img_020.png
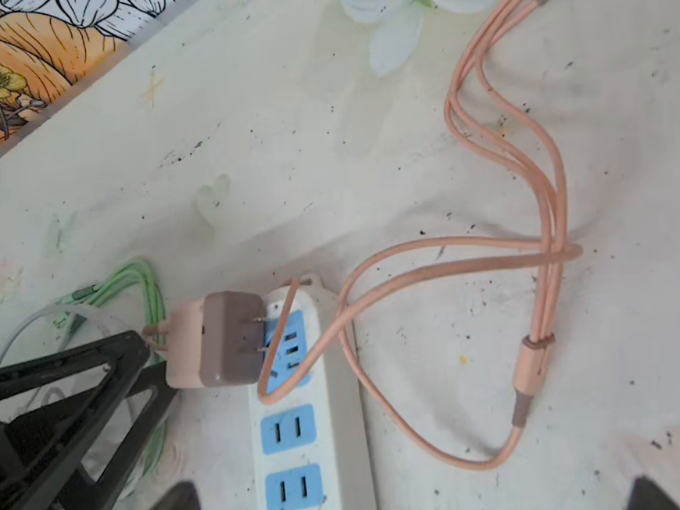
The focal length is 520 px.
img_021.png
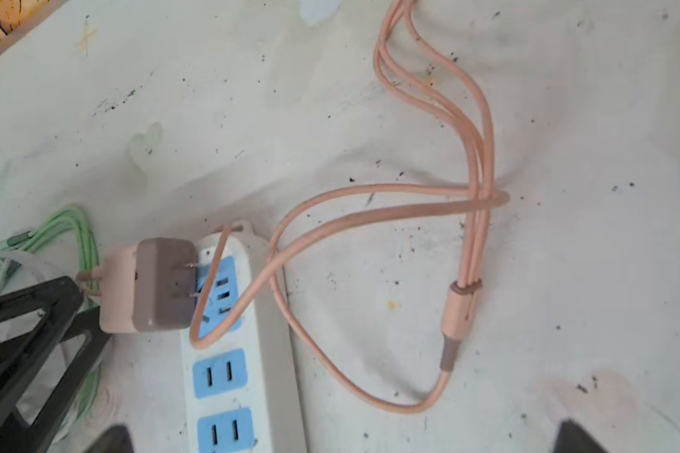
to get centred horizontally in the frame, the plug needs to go right.
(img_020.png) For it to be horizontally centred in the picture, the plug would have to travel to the right.
